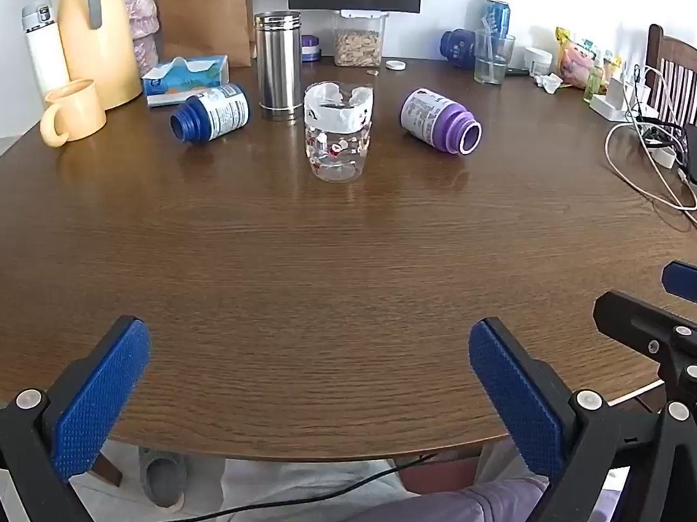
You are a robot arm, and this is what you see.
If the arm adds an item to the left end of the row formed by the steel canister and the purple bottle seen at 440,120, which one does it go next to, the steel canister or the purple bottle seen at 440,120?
the steel canister
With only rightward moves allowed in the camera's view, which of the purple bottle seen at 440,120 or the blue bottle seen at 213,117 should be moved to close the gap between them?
the blue bottle
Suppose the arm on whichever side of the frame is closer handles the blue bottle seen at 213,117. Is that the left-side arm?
yes
